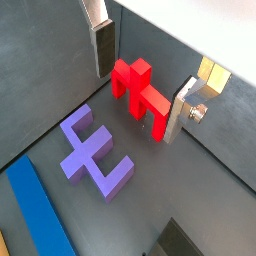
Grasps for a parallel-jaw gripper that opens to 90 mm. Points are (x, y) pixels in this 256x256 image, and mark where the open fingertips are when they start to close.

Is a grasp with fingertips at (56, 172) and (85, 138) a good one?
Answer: Yes

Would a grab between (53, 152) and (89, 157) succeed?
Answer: No

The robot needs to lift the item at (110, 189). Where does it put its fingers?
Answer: [[61, 185], [83, 136]]

